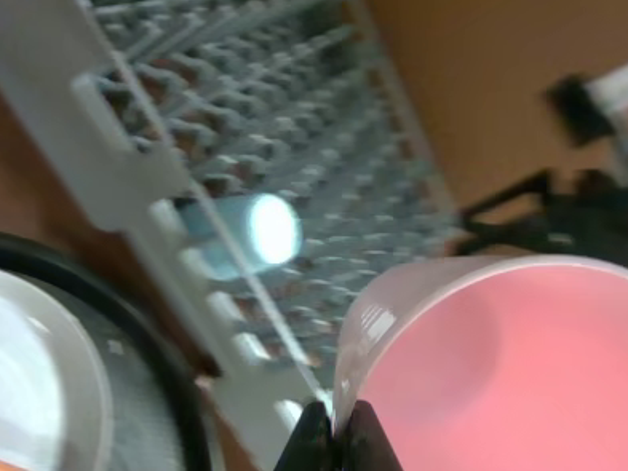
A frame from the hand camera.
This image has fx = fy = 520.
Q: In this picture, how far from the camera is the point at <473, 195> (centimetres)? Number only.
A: 82.9
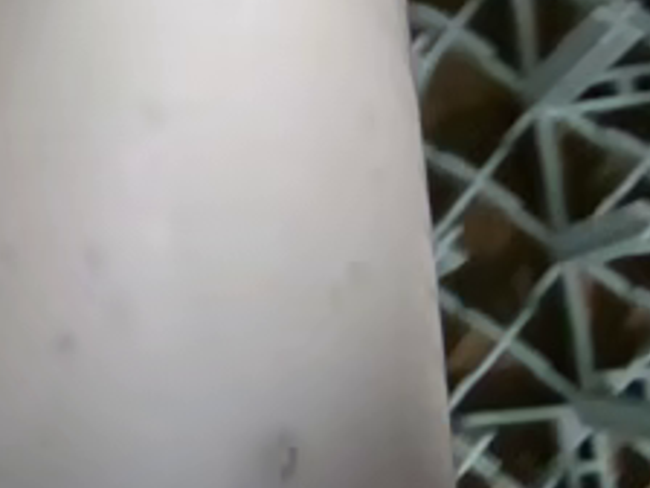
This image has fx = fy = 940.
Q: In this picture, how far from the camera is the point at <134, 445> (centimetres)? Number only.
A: 6.7
